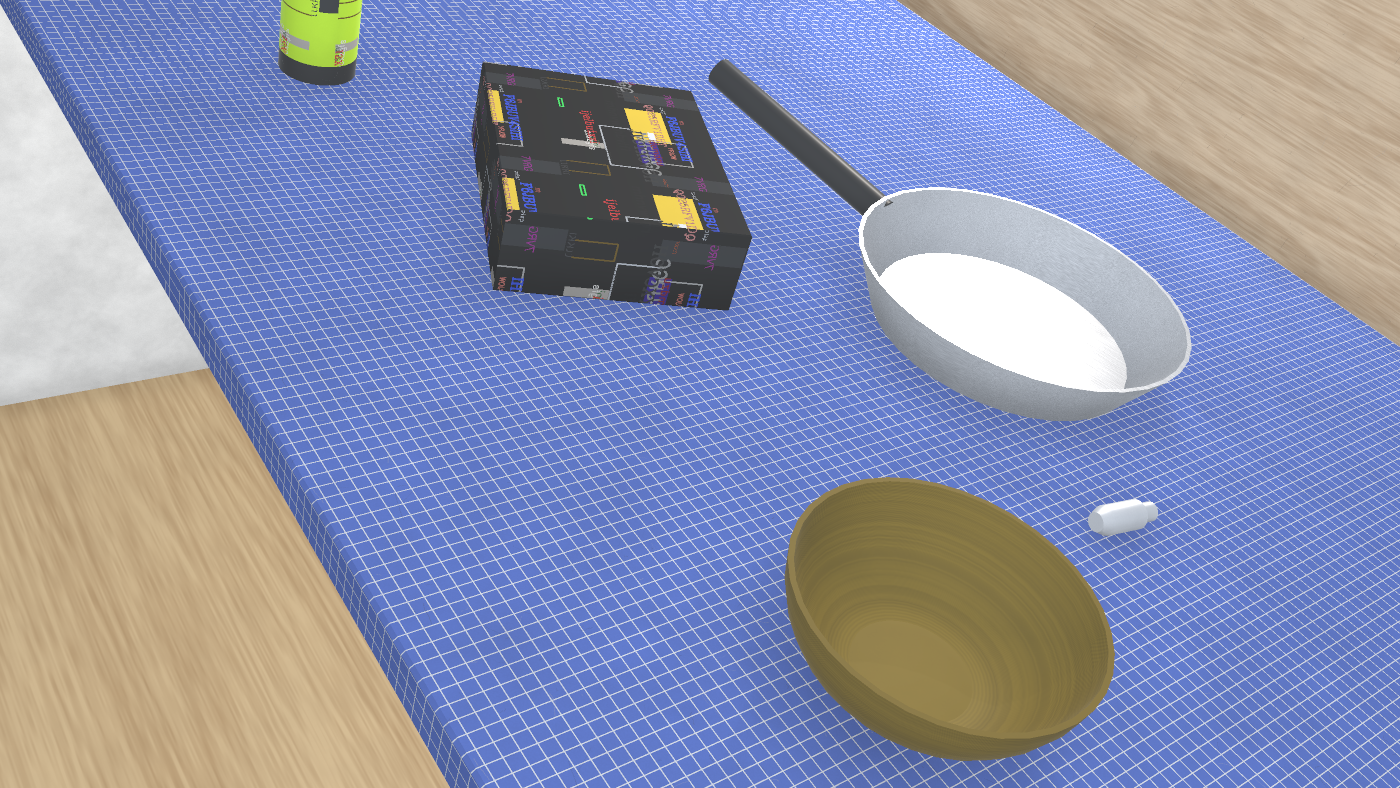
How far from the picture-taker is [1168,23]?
1.16 metres

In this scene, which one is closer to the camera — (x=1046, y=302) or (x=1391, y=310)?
(x=1046, y=302)

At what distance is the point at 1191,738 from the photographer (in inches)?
25.43

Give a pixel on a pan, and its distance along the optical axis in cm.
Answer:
[994, 287], 95.1 cm

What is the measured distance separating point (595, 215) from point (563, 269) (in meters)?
0.04

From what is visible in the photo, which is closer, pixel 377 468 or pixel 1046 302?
pixel 377 468

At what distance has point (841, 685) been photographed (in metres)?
0.55

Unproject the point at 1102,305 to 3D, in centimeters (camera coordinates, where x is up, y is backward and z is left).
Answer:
(6.6, -95.2, -29.9)

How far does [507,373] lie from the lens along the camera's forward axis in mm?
736

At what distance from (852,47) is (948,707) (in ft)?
2.68

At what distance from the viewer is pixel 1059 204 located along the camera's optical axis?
110.3 cm

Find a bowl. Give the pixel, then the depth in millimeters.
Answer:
(944, 620), 659 millimeters

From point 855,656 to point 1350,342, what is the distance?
63.3 cm

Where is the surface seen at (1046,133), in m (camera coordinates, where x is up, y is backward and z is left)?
(0.248, -1.220, -0.330)

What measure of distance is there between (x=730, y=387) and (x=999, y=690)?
0.813ft

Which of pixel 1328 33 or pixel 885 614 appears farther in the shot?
pixel 1328 33

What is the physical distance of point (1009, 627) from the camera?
649mm

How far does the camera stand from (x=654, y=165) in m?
0.85

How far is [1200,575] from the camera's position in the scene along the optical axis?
29.57 inches
